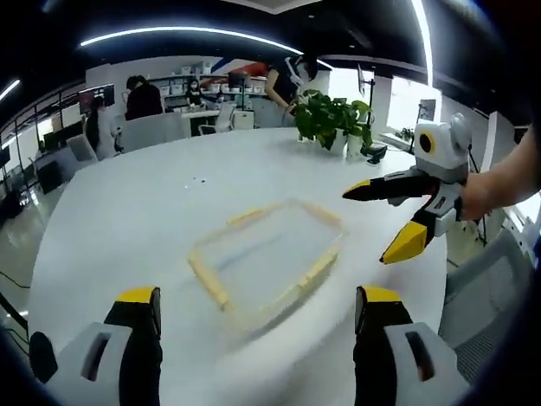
Depth estimate for the point at (x=236, y=354), please. I need it in centimetres. Roughly is fine.
Answer:
about 14 cm
At what distance from the camera does the point at (x=357, y=211) appear? I need it in centimetres. Roughly is fine.
Answer:
about 38 cm
How far away from the viewer does the point at (x=357, y=272) sit? I need it in centimetres. Roughly is fine.
Answer:
about 24 cm
Compute the depth of the point at (x=217, y=67) in camera coordinates. I need it in centimetres. Roughly is fine.
Answer:
about 383 cm
Between the point at (x=217, y=67) and the point at (x=225, y=342), what's the distance? I need it in centimetres. Roughly is fine.
Answer:
about 549 cm
